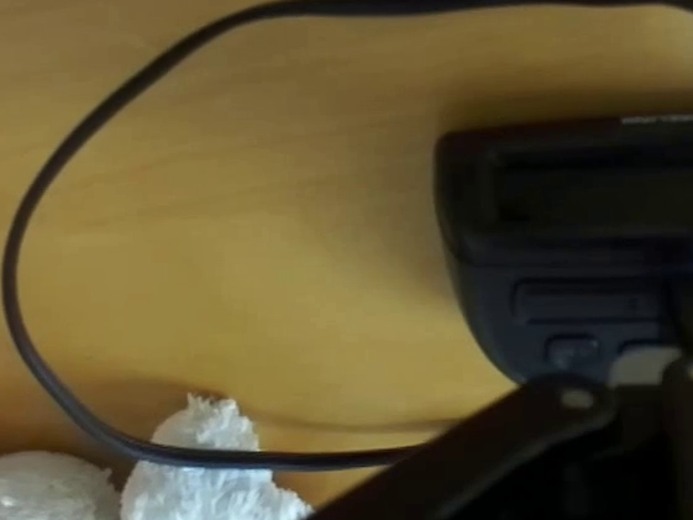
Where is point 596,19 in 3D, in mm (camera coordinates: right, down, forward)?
(53, -51, 186)

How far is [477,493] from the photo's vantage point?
10.0 cm

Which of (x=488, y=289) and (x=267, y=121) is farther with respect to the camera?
(x=267, y=121)

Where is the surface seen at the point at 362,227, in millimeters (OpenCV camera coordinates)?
(4, -8, 221)

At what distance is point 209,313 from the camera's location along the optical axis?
0.791ft

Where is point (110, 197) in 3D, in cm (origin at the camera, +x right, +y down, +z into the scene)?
(-5.3, -1.5, 22.6)

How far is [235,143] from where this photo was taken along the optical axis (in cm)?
21.3

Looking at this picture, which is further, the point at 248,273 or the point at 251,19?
the point at 248,273

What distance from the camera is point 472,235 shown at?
0.177 metres

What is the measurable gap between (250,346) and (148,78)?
8.7 centimetres

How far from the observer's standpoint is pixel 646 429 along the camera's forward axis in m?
0.118

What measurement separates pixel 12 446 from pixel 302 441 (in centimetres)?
7.7

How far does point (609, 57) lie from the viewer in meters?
0.189

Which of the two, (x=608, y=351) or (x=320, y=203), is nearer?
(x=608, y=351)

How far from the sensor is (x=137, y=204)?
0.740ft

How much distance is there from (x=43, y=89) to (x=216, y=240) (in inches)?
1.94

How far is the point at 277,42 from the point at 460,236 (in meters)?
0.059

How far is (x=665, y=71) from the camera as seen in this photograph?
189 mm

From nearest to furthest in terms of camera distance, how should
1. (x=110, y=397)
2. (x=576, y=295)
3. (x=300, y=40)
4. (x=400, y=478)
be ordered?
(x=400, y=478), (x=576, y=295), (x=300, y=40), (x=110, y=397)

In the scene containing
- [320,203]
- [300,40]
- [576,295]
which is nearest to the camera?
[576,295]

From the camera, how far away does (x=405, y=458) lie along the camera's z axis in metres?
0.109
